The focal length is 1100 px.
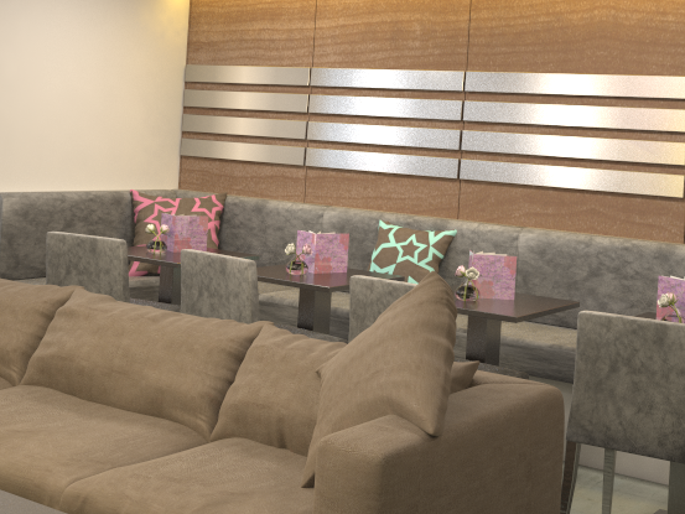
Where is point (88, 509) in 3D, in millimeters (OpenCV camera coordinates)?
(-573, 566, 2621)

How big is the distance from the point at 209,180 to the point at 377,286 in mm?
2608

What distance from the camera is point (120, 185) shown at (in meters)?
5.77

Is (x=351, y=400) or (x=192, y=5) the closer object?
(x=351, y=400)

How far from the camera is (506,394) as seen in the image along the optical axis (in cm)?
266

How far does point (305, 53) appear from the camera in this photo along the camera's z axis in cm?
553

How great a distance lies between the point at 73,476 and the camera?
272cm

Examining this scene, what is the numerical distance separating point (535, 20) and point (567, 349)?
4.99 feet

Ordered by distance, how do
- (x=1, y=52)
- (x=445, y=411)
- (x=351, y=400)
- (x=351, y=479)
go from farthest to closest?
(x=1, y=52) → (x=351, y=400) → (x=445, y=411) → (x=351, y=479)

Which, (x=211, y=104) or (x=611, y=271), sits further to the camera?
(x=211, y=104)

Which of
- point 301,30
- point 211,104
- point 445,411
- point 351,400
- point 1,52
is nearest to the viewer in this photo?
point 445,411

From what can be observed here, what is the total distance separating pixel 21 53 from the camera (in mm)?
5162

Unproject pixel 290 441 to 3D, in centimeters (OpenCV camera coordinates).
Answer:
(-13, 46, 287)

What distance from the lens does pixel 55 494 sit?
2.69 m

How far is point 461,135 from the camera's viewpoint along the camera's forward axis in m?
5.03

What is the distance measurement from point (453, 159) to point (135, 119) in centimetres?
179

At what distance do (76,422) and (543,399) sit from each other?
1.27m

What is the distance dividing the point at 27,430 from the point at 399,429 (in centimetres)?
116

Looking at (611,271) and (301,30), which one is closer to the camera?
(611,271)

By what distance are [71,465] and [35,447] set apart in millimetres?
155

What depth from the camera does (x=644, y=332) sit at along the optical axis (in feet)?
9.91

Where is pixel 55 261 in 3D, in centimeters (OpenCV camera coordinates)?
(-113, 1, 443)

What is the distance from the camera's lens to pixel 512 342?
4304 millimetres
